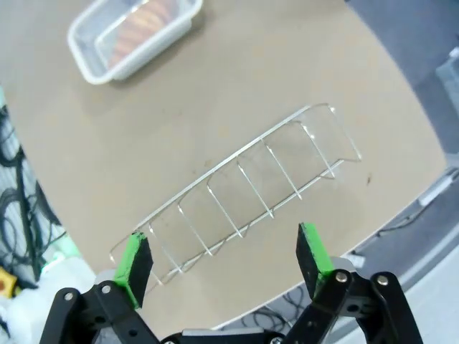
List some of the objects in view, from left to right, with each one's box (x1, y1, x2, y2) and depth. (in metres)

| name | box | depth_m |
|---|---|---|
| clear plastic container | [67, 0, 202, 85] | 0.350 |
| metal wire rack | [134, 103, 361, 287] | 0.379 |

